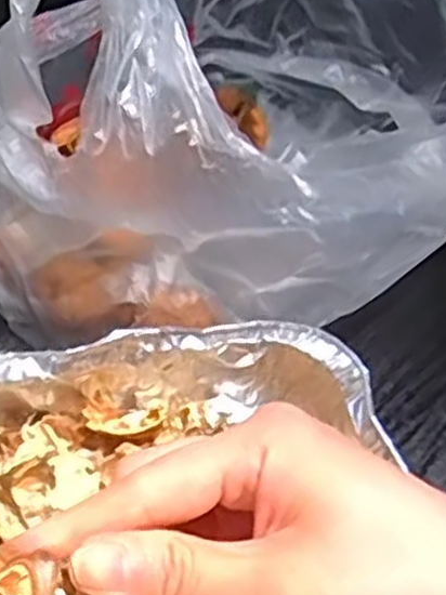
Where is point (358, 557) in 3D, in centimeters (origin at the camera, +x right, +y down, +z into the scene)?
(3.4, 6.5, 20.6)

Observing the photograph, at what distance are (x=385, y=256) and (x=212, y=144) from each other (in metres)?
0.10

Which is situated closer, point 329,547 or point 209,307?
point 329,547

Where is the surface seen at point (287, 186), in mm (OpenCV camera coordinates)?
(21, -37, 283)

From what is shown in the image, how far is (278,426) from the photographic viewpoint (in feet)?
0.75

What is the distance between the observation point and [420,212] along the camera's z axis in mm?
332

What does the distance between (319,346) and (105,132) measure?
117 mm

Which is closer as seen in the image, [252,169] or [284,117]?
[252,169]

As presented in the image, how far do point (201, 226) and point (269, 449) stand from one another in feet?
0.29

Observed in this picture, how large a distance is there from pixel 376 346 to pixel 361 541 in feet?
0.54

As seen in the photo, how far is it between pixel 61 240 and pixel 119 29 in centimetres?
9.2

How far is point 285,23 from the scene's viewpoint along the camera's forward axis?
42.5 centimetres

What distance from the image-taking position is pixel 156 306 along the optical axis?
1.076 ft

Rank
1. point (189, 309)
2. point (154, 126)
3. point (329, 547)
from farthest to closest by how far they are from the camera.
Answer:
point (189, 309) → point (154, 126) → point (329, 547)

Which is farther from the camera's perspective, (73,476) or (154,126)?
(73,476)

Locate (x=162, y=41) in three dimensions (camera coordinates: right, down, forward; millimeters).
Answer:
(-20, -81, 273)

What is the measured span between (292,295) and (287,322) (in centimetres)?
1.1

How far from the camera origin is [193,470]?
0.22 m

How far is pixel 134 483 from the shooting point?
8.73 inches

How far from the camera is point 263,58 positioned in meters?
0.44

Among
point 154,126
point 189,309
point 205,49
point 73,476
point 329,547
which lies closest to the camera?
point 329,547

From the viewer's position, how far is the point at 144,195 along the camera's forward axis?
0.888 feet

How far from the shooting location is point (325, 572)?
0.674 feet
